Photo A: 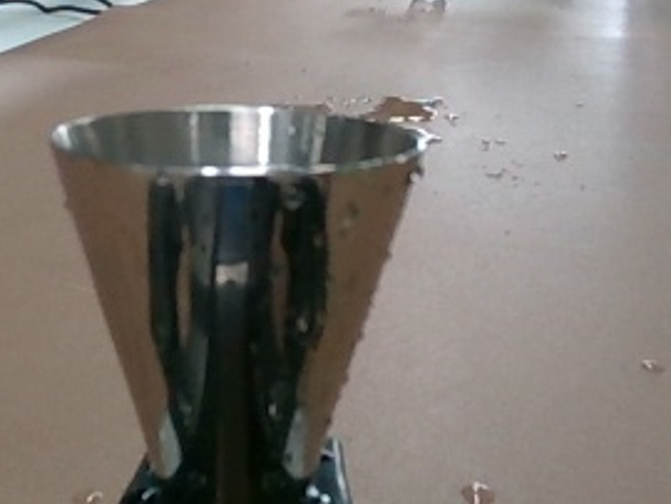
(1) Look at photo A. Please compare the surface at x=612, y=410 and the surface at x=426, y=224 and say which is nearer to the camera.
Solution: the surface at x=612, y=410
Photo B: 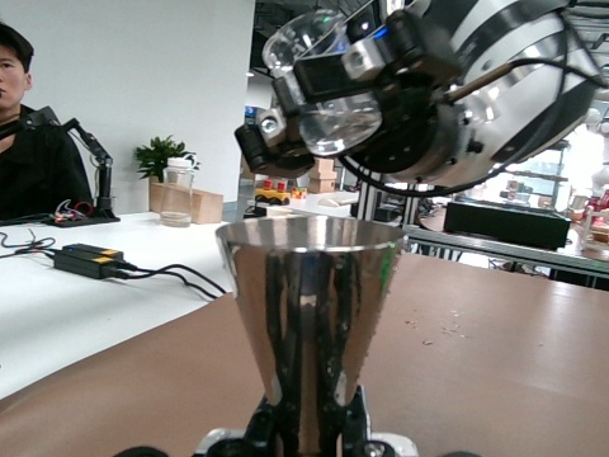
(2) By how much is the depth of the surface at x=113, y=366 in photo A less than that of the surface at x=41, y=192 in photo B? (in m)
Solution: 1.021 m
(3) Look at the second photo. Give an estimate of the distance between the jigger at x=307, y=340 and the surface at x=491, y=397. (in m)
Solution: ~0.547 m
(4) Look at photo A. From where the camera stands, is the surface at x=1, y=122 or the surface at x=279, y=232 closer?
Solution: the surface at x=279, y=232
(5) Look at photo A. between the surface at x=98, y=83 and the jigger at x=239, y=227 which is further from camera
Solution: the surface at x=98, y=83
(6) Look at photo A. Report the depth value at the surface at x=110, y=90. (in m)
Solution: ~0.721 m
